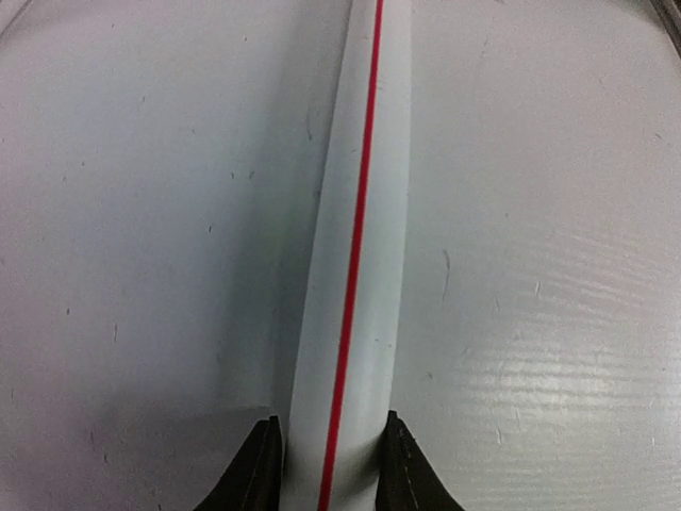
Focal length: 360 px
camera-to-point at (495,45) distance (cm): 14.5
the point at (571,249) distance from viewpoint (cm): 10.9
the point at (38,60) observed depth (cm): 16.3
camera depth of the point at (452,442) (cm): 9.5
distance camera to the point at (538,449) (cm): 9.0
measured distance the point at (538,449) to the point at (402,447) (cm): 5.5
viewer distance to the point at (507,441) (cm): 9.3
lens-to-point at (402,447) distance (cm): 7.4
